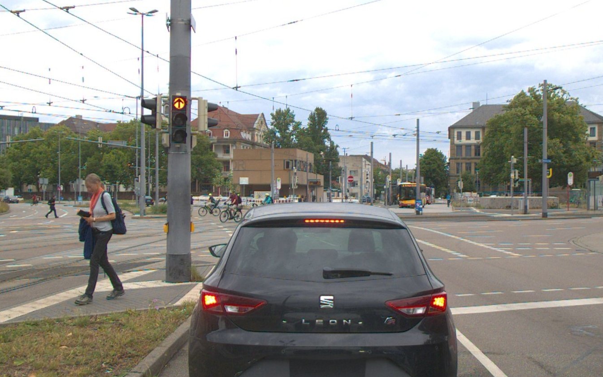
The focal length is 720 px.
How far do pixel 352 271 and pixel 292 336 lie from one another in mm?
495

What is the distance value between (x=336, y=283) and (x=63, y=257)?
16412mm

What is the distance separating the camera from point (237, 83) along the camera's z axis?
1121 inches

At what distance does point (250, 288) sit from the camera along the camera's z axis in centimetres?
428

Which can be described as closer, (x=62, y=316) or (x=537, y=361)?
(x=537, y=361)

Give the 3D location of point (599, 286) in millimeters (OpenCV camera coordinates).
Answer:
(5565, 1736, 13335)

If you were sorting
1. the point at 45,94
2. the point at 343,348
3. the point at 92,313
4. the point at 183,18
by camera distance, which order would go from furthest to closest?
the point at 45,94 → the point at 183,18 → the point at 92,313 → the point at 343,348

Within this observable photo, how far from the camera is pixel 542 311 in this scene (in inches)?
394

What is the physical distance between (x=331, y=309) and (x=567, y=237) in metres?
26.7

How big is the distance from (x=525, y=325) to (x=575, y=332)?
621 millimetres

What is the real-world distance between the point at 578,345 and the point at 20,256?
1628 centimetres

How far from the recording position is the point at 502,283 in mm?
13484

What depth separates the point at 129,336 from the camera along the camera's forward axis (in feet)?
23.5

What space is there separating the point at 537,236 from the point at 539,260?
10.2m

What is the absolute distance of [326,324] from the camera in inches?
164

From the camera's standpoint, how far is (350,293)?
13.6 ft

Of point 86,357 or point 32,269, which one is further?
point 32,269

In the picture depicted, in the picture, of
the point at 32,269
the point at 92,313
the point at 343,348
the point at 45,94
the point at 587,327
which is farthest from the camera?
the point at 45,94

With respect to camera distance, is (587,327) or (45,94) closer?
(587,327)

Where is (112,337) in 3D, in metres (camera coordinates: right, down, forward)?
(-1.89, 1.42, 7.30)

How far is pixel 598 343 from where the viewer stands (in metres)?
7.67

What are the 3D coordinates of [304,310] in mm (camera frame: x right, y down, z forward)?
(15, 662, 4136)

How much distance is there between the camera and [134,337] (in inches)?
289
